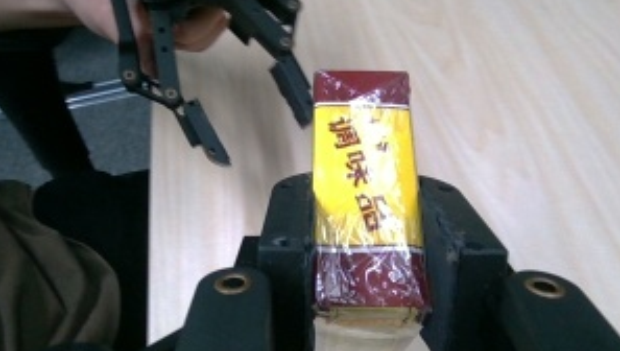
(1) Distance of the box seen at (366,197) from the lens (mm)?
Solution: ~90 millimetres.
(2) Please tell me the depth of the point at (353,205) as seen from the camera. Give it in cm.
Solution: ~8.9 centimetres.
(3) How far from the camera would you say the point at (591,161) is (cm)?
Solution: ~29.9 centimetres.
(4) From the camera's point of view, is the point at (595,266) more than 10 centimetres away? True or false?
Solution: True.
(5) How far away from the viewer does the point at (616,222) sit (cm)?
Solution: ~27.5 centimetres.
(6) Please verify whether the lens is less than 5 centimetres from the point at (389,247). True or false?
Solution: False.
